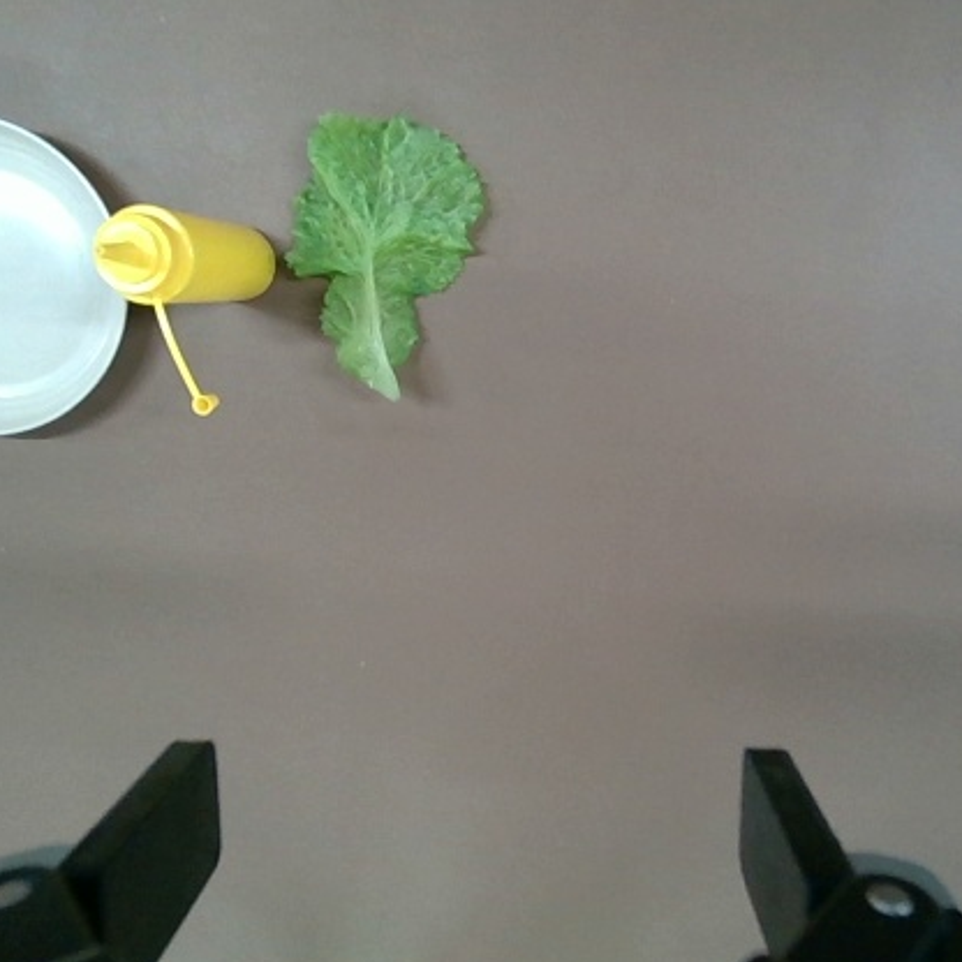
Looking down the gripper's axis, the fingertips are behind the yellow squeeze bottle by 10.9 inches.
I need to move sideways to line up with the green lettuce leaf, and the move is 3.2 inches left.
The forward offset of the green lettuce leaf from the gripper's fingertips along the gripper's pointing direction is 15.9 inches.
For a straight-on approach to the yellow squeeze bottle, shift the end effector 6.7 inches left and 4.6 inches up.
